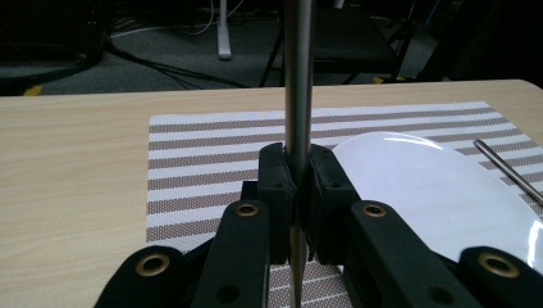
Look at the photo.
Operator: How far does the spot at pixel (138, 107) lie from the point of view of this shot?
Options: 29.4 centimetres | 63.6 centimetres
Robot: 29.4 centimetres
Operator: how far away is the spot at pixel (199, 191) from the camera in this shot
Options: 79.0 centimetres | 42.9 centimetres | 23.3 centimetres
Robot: 23.3 centimetres
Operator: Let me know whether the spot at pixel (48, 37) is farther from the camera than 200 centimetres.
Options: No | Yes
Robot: No
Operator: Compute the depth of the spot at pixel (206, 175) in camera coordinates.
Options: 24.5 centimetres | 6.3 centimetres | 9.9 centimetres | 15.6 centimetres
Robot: 24.5 centimetres
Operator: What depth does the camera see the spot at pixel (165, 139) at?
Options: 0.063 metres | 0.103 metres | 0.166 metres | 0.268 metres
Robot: 0.268 metres
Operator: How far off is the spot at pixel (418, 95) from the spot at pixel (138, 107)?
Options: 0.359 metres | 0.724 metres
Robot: 0.359 metres
